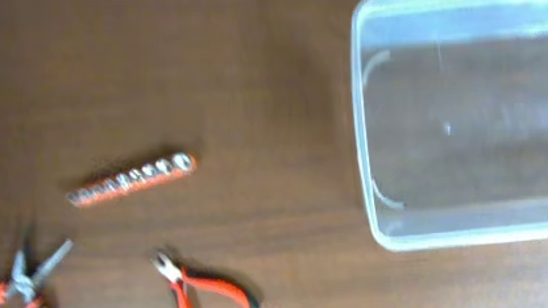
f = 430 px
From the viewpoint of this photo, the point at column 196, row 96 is 41.9 cm away.
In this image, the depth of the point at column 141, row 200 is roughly 41.9 cm.
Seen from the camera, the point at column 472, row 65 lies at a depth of 40.4 cm.
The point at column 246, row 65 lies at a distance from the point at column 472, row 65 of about 21.6 cm.
